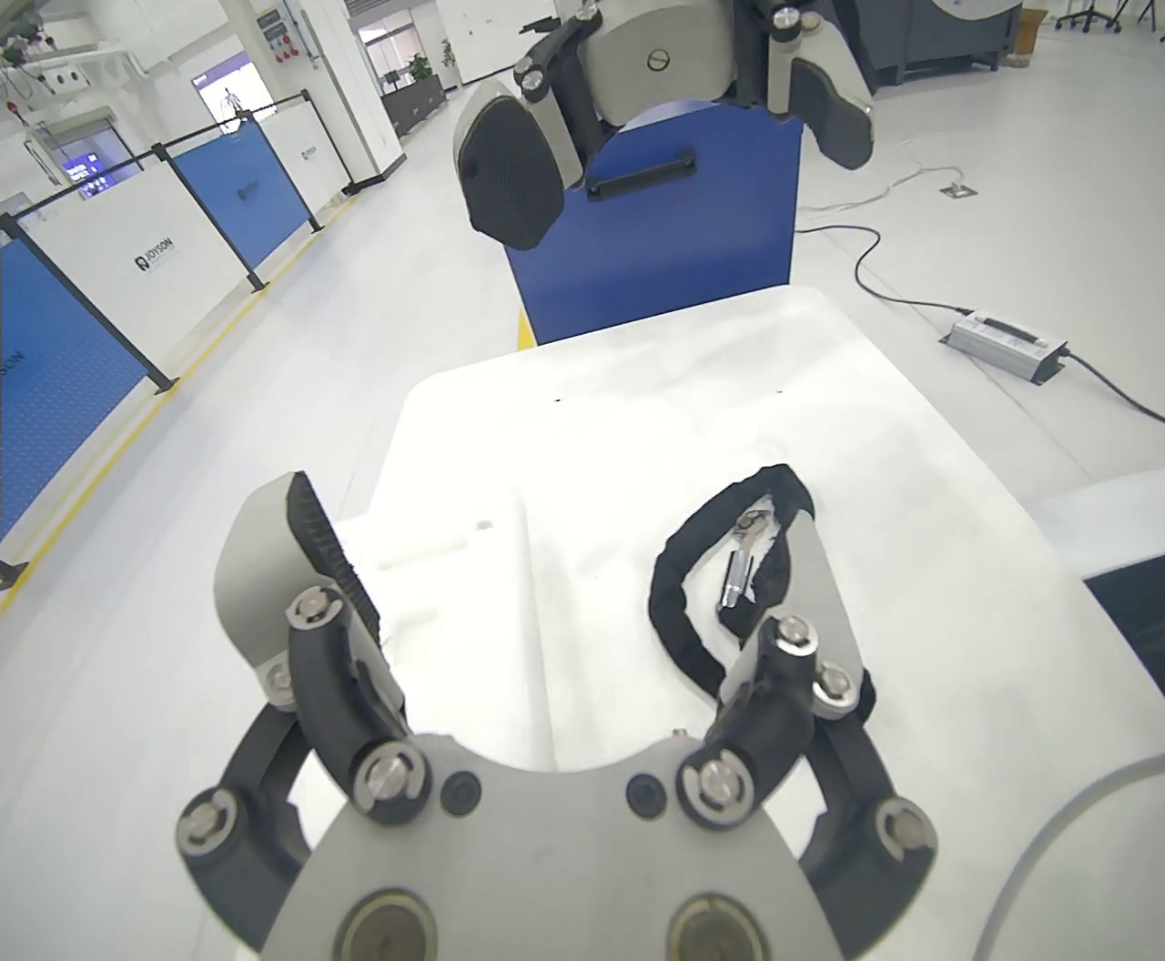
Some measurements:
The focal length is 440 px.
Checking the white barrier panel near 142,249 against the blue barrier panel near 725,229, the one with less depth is the blue barrier panel.
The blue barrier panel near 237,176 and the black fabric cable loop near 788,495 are 204.8 inches apart.
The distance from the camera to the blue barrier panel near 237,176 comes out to 141.2 inches.
